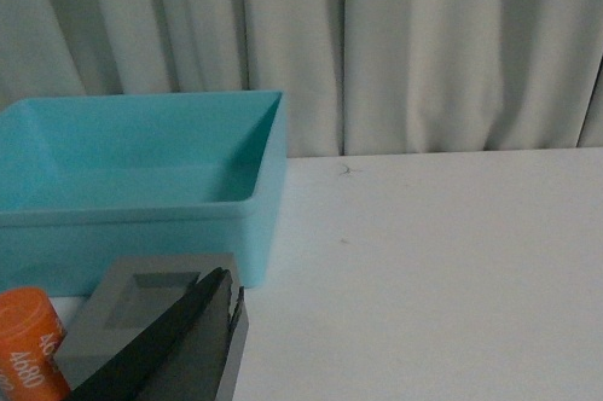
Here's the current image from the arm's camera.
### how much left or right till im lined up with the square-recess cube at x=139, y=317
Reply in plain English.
In the left-right direction, the square-recess cube at x=139, y=317 is displaced from the claw by 0.172 metres to the left.

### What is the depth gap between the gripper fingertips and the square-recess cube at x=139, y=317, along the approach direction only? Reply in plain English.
Measured along the approach axis, the fingertips are short of the square-recess cube at x=139, y=317 by 0.165 metres.

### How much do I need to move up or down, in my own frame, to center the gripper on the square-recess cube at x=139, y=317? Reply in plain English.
Aligning the fingers with the square-recess cube at x=139, y=317, as seen in the wrist camera, takes a vertical move of 0.197 metres down.

